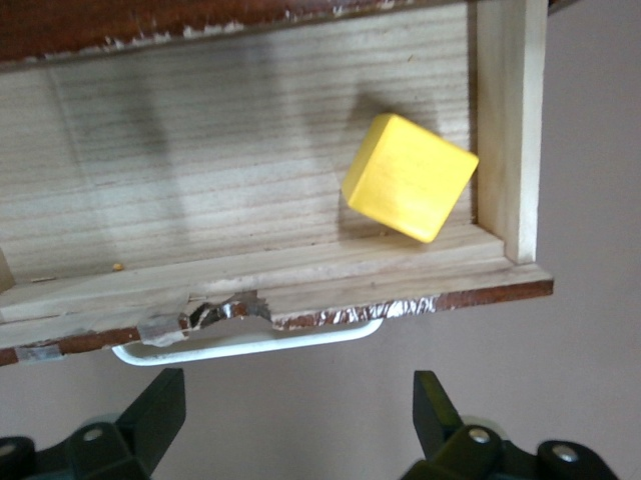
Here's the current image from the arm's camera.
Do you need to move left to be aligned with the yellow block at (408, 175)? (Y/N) N.
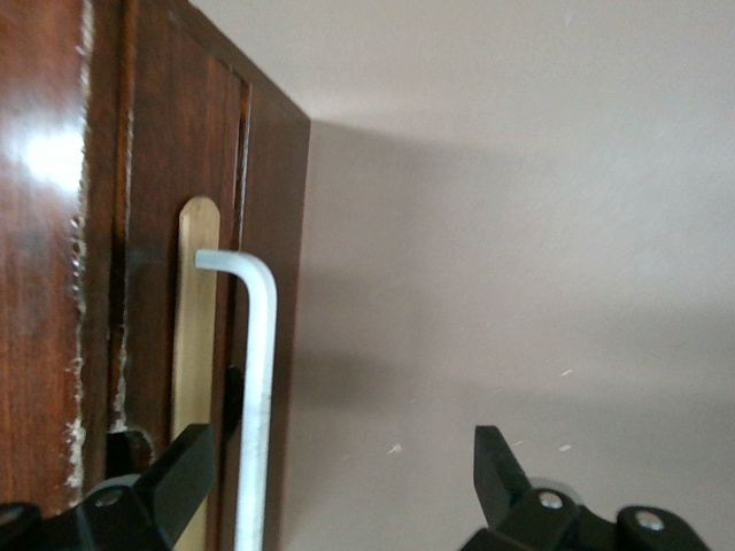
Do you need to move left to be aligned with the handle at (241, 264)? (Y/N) Y.
